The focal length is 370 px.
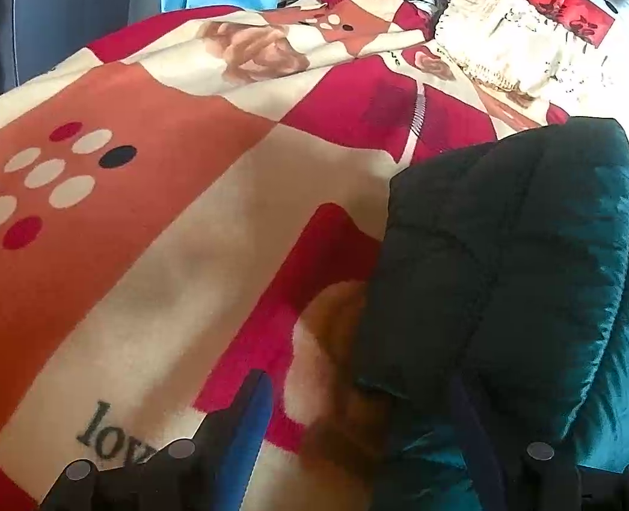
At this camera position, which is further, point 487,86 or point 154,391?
point 487,86

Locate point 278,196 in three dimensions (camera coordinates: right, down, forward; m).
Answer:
(-0.026, -0.042, 0.261)

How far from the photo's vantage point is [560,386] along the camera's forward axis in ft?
0.277

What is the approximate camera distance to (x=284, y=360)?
0.589ft

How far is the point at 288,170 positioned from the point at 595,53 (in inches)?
46.93

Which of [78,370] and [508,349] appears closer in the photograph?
[508,349]

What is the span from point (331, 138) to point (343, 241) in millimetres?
137

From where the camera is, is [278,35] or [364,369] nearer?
[364,369]

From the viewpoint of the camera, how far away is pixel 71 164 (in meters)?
0.242

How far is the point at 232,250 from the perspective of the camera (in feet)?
0.721

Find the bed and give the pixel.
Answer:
(63, 271)

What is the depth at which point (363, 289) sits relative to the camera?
22.5cm

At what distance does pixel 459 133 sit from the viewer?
1.412ft

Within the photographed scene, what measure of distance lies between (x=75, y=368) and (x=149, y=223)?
104mm

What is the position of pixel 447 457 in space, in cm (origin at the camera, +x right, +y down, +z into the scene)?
(5.4, 8.5, 13.2)

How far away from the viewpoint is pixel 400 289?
0.174 metres

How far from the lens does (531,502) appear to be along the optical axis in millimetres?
53

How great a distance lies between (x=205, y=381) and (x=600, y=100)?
119.7 cm
